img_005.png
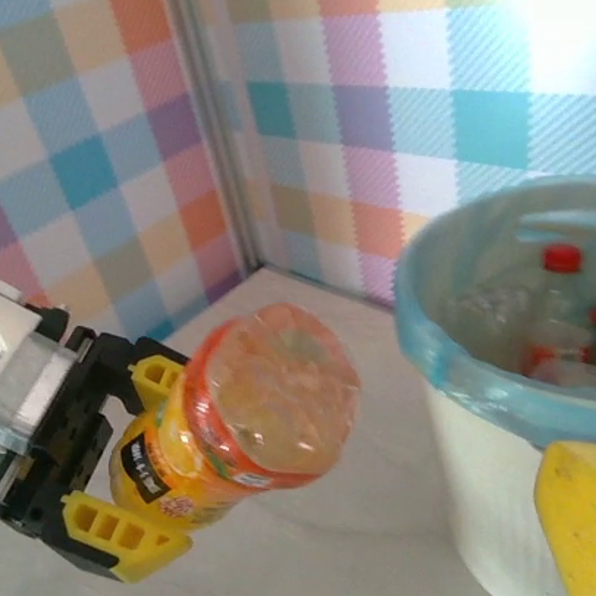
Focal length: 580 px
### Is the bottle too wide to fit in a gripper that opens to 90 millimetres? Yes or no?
no

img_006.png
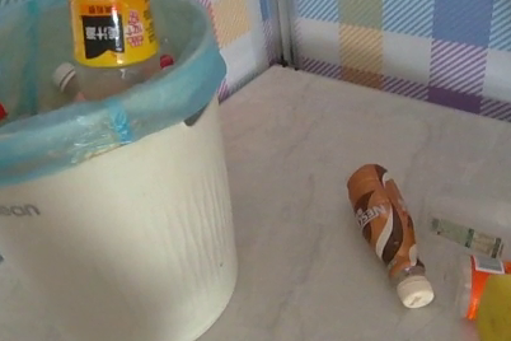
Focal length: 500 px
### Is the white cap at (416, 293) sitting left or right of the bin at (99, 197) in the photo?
right

